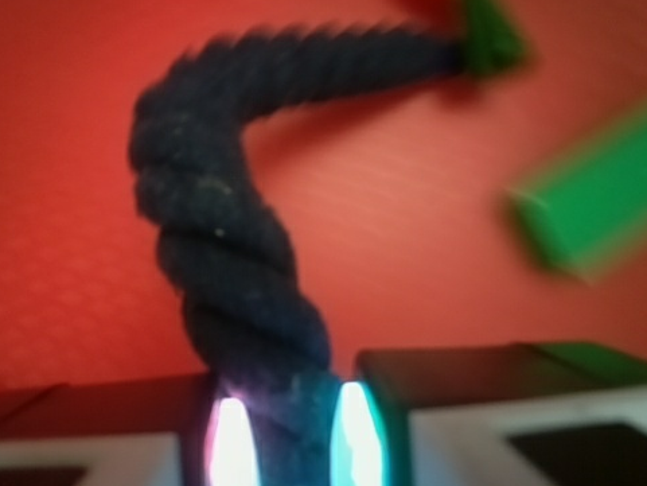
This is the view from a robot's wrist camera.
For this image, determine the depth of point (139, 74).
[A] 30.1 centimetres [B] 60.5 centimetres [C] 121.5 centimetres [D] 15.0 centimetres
D
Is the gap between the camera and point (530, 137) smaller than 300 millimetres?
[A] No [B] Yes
B
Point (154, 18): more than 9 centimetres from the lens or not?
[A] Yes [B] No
A
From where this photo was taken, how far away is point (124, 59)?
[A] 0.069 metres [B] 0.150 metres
B
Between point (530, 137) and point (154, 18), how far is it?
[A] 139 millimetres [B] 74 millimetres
A
